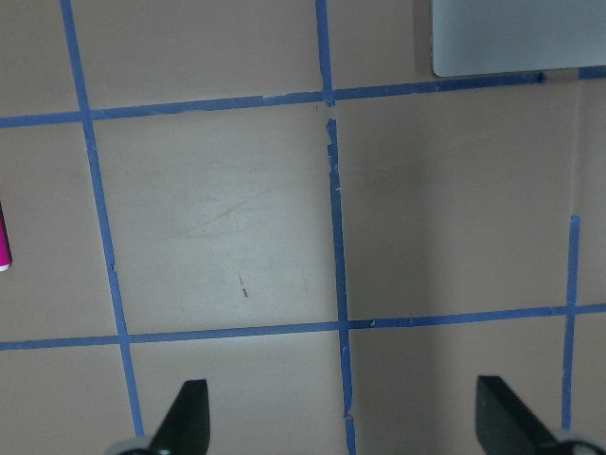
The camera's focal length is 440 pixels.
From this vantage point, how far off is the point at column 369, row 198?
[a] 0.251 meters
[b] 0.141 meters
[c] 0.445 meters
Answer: c
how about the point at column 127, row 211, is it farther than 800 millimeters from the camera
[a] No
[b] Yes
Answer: a
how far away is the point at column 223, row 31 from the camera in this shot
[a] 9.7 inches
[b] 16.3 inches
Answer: b
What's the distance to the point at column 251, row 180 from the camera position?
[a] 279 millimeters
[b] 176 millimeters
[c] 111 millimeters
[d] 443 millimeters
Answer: d
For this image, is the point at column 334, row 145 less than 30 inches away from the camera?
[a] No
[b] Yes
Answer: b
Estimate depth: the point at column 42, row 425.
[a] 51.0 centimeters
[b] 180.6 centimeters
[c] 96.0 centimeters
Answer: a
